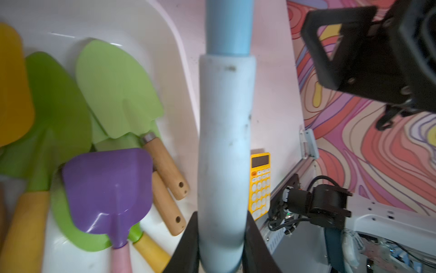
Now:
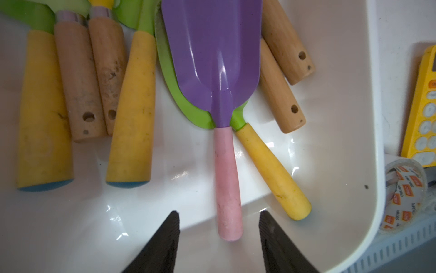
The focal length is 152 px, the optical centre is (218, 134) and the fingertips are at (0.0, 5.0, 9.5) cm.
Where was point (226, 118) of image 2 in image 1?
[123, 238]
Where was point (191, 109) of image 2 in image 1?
[87, 238]
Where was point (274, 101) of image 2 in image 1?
[163, 215]
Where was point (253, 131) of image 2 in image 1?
[148, 240]
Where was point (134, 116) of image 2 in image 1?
out of view
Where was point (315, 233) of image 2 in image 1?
out of view
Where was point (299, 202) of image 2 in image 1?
out of view
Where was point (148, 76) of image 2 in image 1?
[38, 239]
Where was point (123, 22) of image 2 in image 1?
[6, 173]
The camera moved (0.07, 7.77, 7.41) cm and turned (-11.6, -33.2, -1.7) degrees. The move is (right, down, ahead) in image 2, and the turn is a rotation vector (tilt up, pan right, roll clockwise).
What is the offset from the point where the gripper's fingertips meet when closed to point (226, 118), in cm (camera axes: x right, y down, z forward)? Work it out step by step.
Same point in image 1: (123, 238)
Lens distortion: small, but non-square pixels can throw off triangulation
Depth ≈ 13.6 cm
Right of the camera = (x - centre x) · depth / focal length = (226 - 218) · 13.6 / 152 = 0.7 cm
Down from the camera = (y - centre y) · depth / focal length = (118 - 134) · 13.6 / 152 = -1.4 cm
Offset = (right, down, depth) - fingertips = (0.7, -1.4, 13.6) - (0.0, 5.0, 9.5) = (0.7, -6.4, 4.1) cm
Between the fingers? no
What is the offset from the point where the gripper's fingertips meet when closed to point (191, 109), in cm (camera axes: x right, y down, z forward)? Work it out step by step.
Same point in image 1: (87, 238)
Lens distortion: small, but non-square pixels can throw off triangulation
Depth ≈ 13.8 cm
Right of the camera ≈ -2.4 cm
Down from the camera ≈ -2.1 cm
Offset = (right, down, depth) - fingertips = (-2.4, -2.1, 13.8) - (0.0, 5.0, 9.5) = (-2.4, -7.1, 4.3) cm
Between the fingers? no
